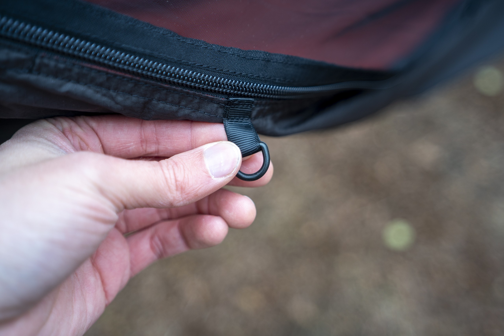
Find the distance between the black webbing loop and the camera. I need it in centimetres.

15.3 cm.

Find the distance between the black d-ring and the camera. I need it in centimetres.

15.1 cm.

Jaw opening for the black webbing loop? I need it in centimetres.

1.2 cm.

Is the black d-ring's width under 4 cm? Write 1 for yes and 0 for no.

1

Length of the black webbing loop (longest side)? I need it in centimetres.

3.5 cm.

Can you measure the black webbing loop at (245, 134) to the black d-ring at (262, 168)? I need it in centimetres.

1.6 cm.

